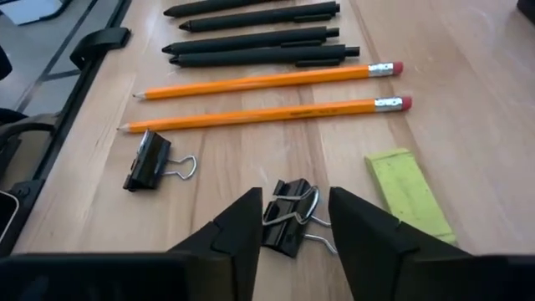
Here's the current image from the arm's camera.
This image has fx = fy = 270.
1. Viewed from the camera, which direction does the yellow-green eraser at (408,191) move if it trades places with the binder clip at (287,219): left or right?
left
2. If the camera had to face away from the yellow-green eraser at (408,191), which way would it rotate, right or left?
left
